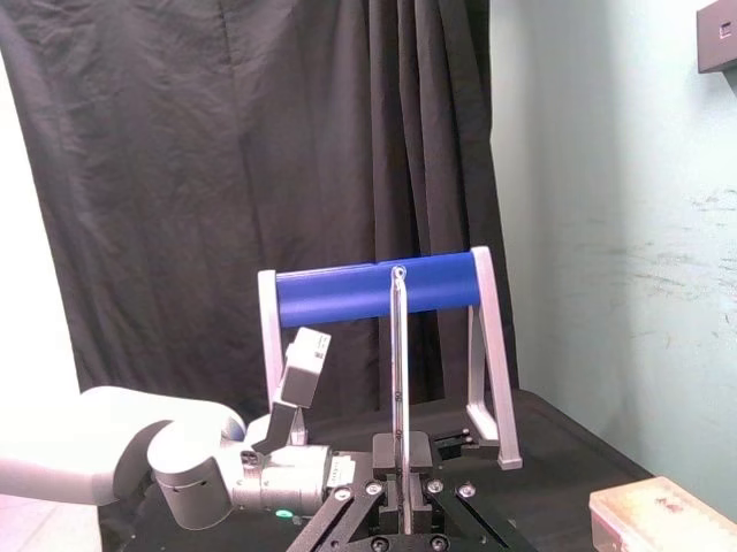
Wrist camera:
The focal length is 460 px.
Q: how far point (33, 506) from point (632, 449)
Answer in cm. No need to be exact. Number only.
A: 202
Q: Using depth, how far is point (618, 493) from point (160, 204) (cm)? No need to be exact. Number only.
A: 128
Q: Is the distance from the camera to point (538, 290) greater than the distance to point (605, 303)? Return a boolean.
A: true
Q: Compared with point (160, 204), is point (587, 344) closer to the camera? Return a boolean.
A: true
